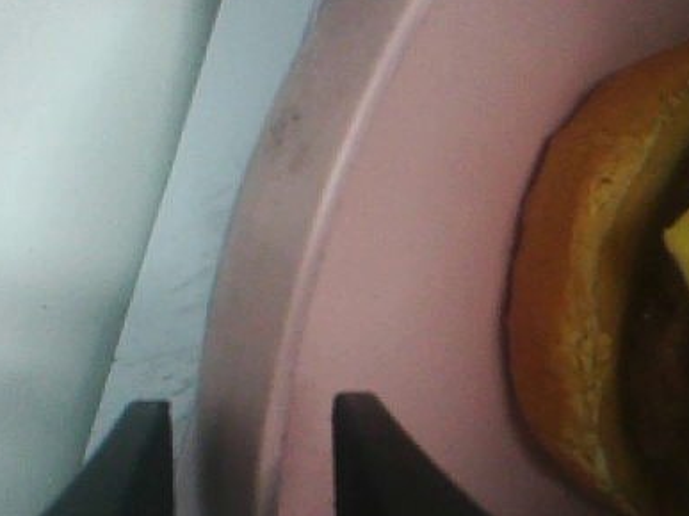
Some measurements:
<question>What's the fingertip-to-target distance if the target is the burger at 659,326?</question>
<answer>roughly 0.102m</answer>
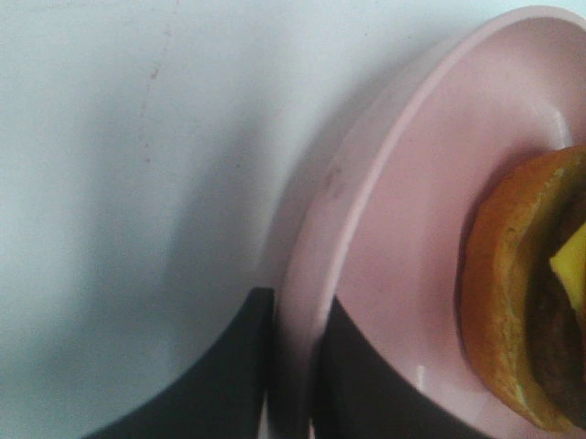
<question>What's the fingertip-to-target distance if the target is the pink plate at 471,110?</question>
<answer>roughly 0.090m</answer>
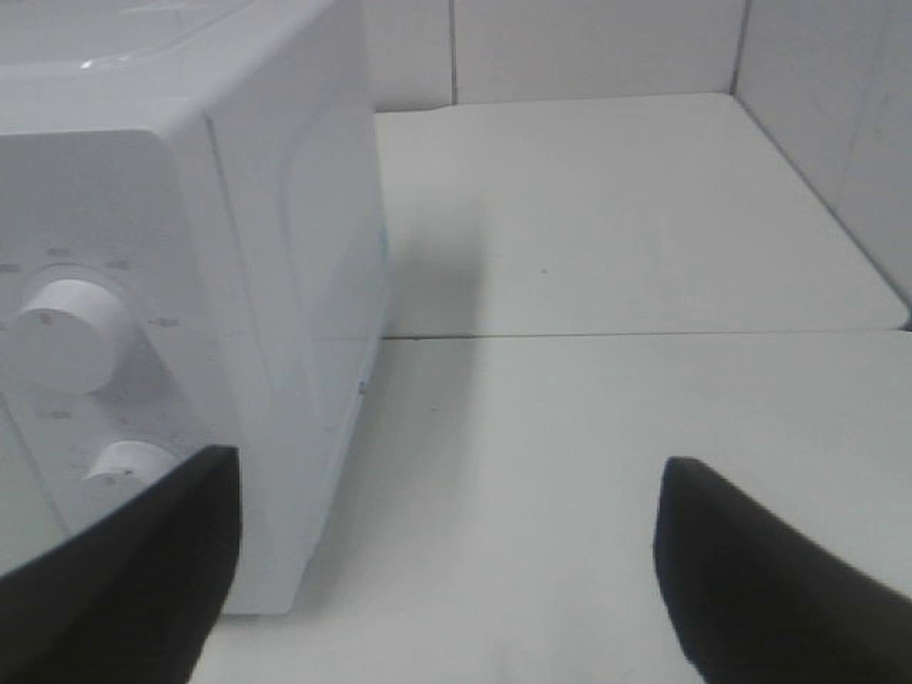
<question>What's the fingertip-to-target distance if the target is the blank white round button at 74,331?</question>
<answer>roughly 0.176m</answer>
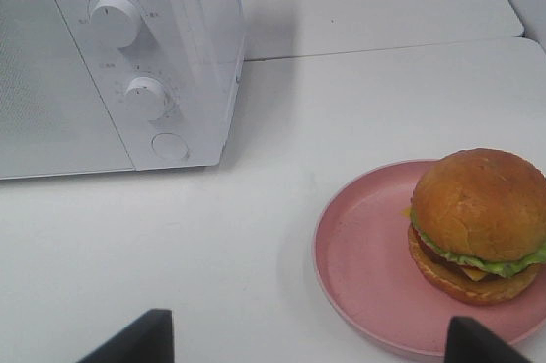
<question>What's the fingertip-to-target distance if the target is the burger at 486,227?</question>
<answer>roughly 0.253m</answer>
